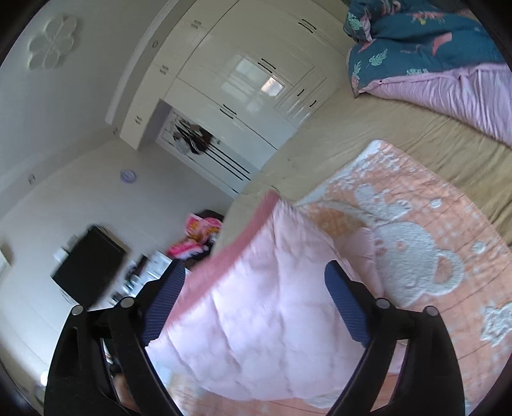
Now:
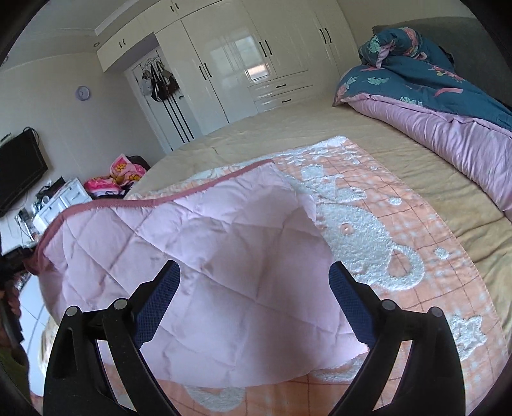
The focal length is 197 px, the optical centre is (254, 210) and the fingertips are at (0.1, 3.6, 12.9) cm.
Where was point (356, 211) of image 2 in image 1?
[406, 226]
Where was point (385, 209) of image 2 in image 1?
[429, 216]
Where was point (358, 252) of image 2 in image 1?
[411, 268]
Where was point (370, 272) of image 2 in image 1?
[420, 284]
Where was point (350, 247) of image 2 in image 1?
[405, 264]
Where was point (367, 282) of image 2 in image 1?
[417, 293]
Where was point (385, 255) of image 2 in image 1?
[432, 265]
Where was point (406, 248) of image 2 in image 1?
[448, 252]
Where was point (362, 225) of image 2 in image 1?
[412, 239]
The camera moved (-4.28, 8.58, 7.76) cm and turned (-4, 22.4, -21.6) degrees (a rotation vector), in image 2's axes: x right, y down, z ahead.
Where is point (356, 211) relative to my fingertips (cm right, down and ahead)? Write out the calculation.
Match in image 1: (406, 226)
Lens distortion: too large to triangulate
Estimated depth ≈ 30.5 cm
Right of the camera ≈ 17.4 cm
Down from the camera ≈ 0.2 cm
Offset = (right, down, depth) - fingertips = (17.4, 0.2, 30.5) - (0.1, 3.6, 12.9) = (17.3, -3.4, 17.6) cm
Would closing now pinch that exact spot? no
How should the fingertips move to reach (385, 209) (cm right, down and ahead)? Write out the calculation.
Match in image 1: (429, 216)
Lens distortion: too large to triangulate
Estimated depth ≈ 27.8 cm
Right of the camera ≈ 22.1 cm
Down from the camera ≈ -0.1 cm
Offset = (right, down, depth) - fingertips = (22.1, -0.1, 27.8) - (0.1, 3.6, 12.9) = (22.0, -3.7, 14.9) cm
Would closing now pinch that exact spot? no
